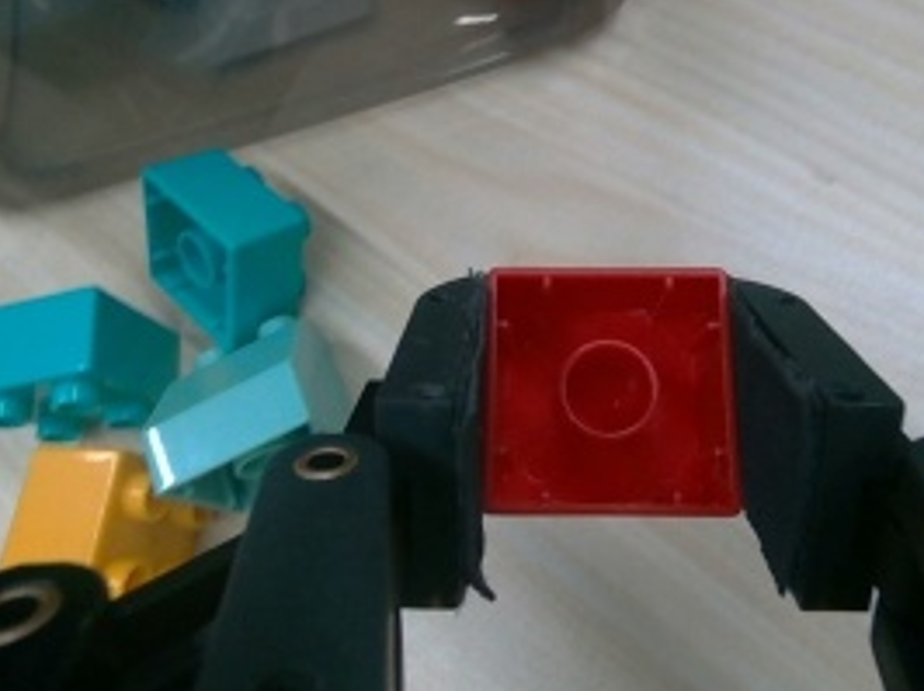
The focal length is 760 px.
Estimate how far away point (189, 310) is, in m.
0.173
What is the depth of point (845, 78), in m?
0.188
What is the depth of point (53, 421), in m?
0.165
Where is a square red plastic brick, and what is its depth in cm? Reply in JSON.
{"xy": [606, 394], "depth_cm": 9.5}
